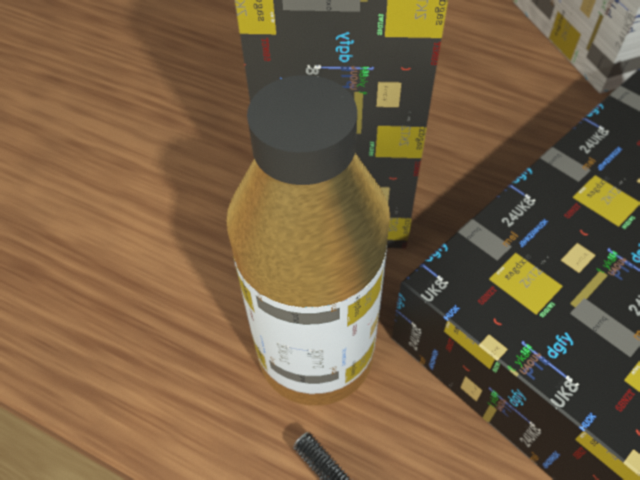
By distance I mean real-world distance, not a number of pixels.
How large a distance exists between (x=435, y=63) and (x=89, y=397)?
206mm

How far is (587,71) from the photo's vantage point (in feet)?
1.28

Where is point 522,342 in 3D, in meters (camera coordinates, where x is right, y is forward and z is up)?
(0.076, 0.232, -0.039)

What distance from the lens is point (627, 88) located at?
0.31m

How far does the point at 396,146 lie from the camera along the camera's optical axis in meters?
0.26

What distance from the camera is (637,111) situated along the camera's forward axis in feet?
0.99

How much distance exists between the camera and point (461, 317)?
0.784 feet

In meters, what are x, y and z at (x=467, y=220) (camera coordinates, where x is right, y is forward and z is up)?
(0.079, 0.332, 0.010)

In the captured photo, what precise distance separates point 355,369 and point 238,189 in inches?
3.93

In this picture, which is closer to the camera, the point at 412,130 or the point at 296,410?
the point at 412,130

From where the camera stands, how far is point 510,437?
259mm

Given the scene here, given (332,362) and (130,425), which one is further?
(130,425)

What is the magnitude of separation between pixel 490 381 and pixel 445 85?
21.7 cm

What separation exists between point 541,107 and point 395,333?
18.8cm

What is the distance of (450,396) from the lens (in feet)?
0.90

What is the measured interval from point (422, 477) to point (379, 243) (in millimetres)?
117

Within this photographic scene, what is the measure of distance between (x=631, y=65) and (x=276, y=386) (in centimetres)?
28.8

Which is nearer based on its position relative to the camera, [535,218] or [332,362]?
[332,362]

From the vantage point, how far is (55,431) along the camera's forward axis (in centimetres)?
27.1

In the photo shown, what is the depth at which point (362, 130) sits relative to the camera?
25.4cm

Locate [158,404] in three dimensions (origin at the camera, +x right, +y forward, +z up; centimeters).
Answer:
(-7.2, 27.6, -7.4)
